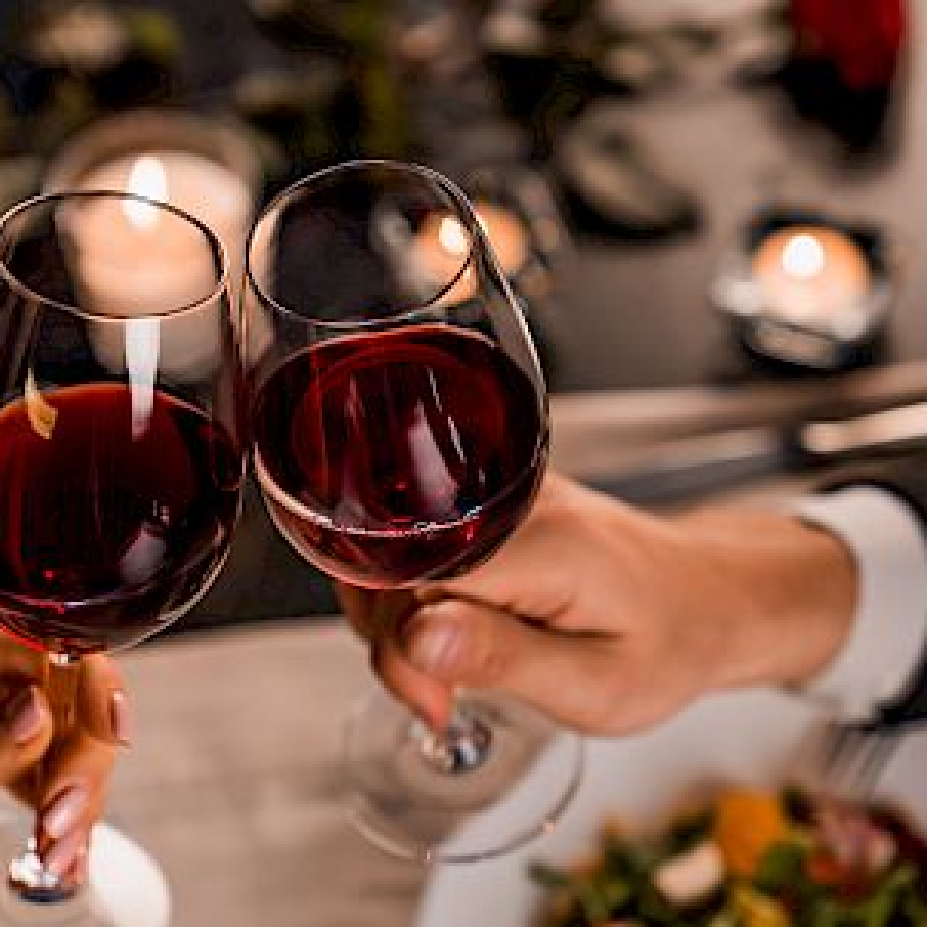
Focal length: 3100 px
Input: Please tell me the depth of the wine glass at 75,538 as seen from the camera.
Output: Roughly 32 inches.
Input: Could you estimate how far the white shirt cuff at 879,600 is from the camera?
Output: Roughly 40 inches.
Input: Work out how far the knife at 833,446 is from the white shirt cuff at 879,600.
Output: Roughly 4 inches.
